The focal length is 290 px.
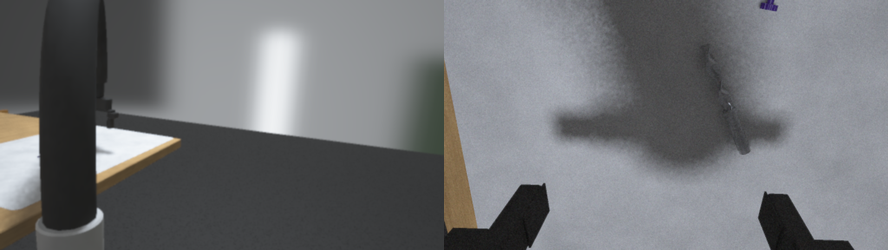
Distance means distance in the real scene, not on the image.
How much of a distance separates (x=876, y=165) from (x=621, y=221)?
204 millimetres

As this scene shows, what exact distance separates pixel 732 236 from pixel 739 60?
0.502 feet

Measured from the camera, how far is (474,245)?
10.0cm

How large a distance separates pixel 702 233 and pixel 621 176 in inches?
3.50

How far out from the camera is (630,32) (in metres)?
0.173

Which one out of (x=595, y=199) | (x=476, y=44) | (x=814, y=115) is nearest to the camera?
(x=476, y=44)

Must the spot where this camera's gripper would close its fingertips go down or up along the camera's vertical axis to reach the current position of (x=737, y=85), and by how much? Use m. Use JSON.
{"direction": "up", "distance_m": 0.062}

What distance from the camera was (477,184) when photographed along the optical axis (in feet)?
0.701

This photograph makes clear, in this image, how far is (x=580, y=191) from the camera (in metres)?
0.221

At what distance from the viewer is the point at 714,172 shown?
0.721 ft

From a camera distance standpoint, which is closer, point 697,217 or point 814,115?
point 814,115

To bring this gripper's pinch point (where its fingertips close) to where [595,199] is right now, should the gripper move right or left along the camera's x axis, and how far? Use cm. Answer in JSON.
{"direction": "left", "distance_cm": 4.9}

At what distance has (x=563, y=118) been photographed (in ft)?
0.637

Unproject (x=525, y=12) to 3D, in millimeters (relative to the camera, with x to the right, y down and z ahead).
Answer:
(-80, -64, 165)

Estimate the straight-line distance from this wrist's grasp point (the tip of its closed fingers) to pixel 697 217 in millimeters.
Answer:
110

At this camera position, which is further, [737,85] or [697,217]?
[697,217]

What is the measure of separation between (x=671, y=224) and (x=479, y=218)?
15.1cm

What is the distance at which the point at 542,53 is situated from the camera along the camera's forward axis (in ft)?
0.575

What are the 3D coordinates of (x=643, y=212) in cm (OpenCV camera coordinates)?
(-1.8, 7.0, 23.3)

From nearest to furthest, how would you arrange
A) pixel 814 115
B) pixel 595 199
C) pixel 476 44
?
pixel 476 44, pixel 814 115, pixel 595 199

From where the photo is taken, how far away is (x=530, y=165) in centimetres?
20.9

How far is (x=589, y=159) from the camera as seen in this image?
0.209 meters

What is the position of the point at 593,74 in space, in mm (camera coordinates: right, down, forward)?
(-45, -32, 183)

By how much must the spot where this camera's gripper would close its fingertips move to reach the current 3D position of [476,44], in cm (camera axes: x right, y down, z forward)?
(-10.6, -8.4, 3.1)

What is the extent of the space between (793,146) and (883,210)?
0.111m

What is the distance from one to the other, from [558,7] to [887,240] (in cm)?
32.5
